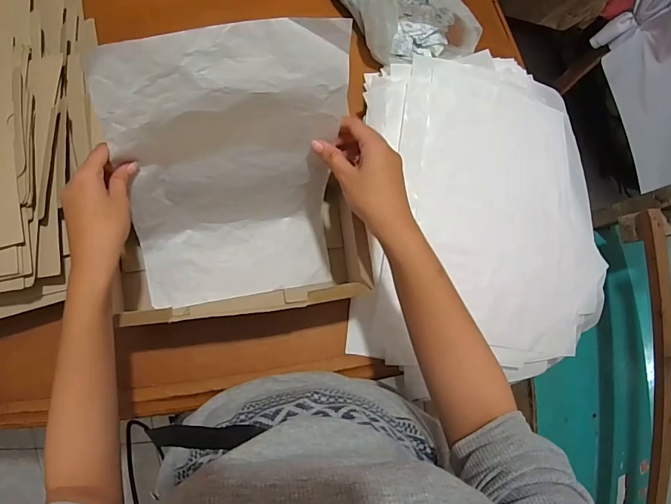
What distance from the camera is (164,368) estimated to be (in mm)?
497

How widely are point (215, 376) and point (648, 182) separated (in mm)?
858

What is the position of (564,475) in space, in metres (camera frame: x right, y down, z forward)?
(0.175, 0.159, 0.278)

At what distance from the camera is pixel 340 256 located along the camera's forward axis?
1.797 ft

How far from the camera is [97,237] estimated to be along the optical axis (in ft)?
1.04

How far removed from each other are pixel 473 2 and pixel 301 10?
28.2 cm

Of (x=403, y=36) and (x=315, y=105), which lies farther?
(x=403, y=36)

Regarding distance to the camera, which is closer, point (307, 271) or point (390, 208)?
point (390, 208)

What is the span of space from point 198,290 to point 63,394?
0.707 ft

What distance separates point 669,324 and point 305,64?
0.64m

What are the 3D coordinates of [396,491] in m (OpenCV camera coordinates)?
(0.038, 0.136, 0.236)

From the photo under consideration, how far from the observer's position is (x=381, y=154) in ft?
1.32

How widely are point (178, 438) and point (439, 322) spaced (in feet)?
1.00

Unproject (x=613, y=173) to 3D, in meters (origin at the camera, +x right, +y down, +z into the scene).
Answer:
(1.079, -0.312, 1.506)

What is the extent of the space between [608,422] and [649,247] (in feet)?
1.28

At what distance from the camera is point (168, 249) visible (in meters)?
0.49

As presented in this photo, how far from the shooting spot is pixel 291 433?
13.04 inches

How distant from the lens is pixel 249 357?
1.712 feet

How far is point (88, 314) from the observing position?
31.0 cm

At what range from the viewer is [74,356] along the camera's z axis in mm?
306
